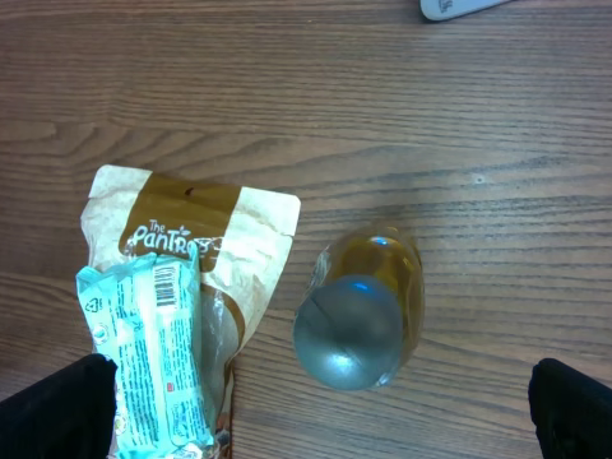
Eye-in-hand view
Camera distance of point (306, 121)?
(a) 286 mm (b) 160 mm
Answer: (a)
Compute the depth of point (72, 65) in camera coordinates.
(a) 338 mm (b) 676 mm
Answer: (a)
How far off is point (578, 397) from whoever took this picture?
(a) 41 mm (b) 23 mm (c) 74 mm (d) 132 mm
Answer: (c)
